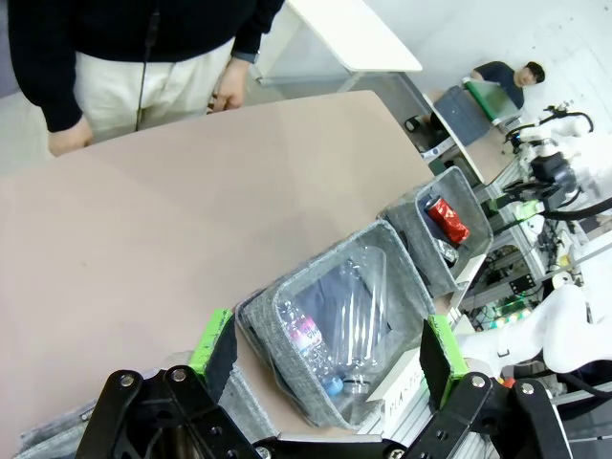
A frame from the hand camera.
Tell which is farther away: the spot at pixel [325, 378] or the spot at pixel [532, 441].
the spot at pixel [325, 378]

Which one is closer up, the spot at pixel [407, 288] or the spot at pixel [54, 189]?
the spot at pixel [54, 189]

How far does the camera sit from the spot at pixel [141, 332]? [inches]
15.6 in

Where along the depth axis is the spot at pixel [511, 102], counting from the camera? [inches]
82.7 in

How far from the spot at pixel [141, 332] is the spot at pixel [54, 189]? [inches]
9.3 in

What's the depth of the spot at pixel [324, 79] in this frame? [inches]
96.5 in

